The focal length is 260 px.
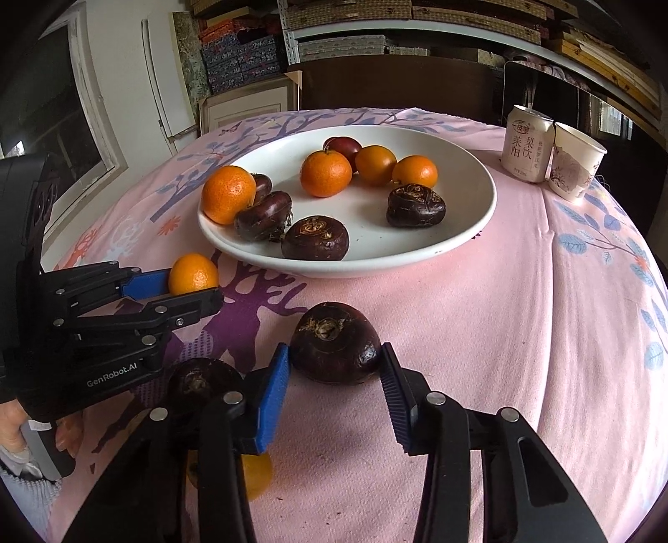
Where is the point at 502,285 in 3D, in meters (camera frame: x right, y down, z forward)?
(0.111, 0.000, 0.146)

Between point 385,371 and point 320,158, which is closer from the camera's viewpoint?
point 385,371

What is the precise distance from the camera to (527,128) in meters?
0.187

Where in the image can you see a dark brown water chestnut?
(335, 343)

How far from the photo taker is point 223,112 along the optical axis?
1043 millimetres

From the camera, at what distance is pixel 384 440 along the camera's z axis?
3.98 inches

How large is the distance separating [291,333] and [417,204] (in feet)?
0.389

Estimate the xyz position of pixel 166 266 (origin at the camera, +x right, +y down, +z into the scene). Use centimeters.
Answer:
(-15.4, -1.7, 19.8)

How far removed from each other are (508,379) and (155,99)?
1.615 metres

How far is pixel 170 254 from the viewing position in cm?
21.0

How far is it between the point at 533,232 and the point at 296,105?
112.7 cm

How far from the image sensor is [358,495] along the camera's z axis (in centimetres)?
8.5

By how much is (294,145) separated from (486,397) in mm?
314

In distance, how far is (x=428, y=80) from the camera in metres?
0.724

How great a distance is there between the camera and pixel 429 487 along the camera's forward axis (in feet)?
0.142

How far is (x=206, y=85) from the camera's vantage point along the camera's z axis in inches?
41.34

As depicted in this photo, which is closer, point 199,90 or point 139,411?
point 139,411

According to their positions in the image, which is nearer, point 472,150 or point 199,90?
point 472,150
